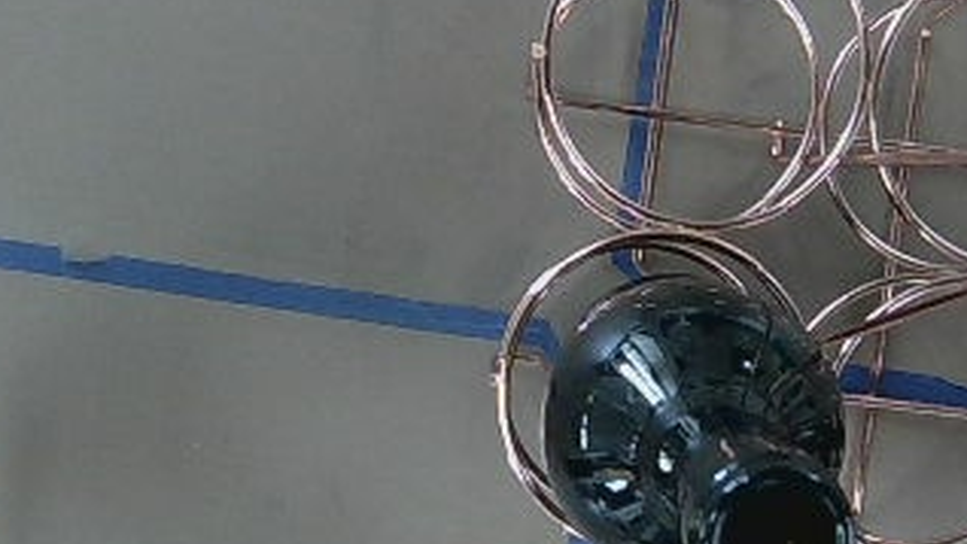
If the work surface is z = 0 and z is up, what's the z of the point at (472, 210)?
0.0 inches.
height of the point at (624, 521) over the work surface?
6.7 inches.
